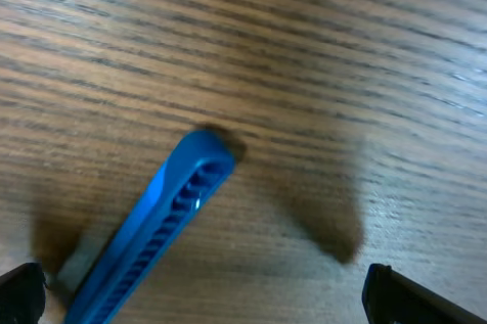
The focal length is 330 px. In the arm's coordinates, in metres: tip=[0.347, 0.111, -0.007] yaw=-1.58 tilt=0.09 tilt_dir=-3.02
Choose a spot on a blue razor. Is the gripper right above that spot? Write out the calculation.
Blue razor: pixel (195, 171)
Going straight down, the gripper lands at: (202, 267)
Offset right in the picture ≈ -0.001 m
Offset up in the picture ≈ 0.042 m
Picture right, in the arm's axes = (cos(yaw), sin(yaw)) = (cos(-1.58), sin(-1.58)) = (-0.009, -1.000)
Picture up, in the arm's axes = (-sin(yaw), cos(yaw)) = (1.000, -0.009)
Move = offset right * picture right + offset up * picture up = -0.001 * (-0.009, -1.000) + 0.042 * (1.000, -0.009) = (0.042, 0.001) m
New position = tip + move = (0.347, 0.111) + (0.042, 0.001) = (0.389, 0.112) m
Length of the move = sqrt(0.042^2 + 0.001^2) = 0.042 m
Lined up (within 0.02 m)? 0.042 >= 0.02, so no
